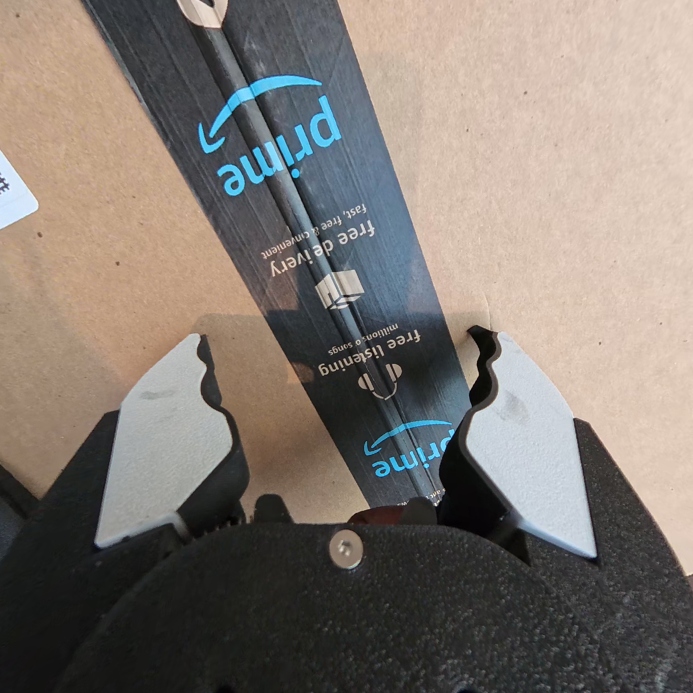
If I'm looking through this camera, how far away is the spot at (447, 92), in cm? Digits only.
9.6
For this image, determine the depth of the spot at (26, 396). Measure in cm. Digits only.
14.2
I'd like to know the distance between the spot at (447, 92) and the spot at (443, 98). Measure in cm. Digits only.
0.2
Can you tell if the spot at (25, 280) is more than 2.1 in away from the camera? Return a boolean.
true
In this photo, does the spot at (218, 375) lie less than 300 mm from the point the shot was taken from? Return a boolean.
true
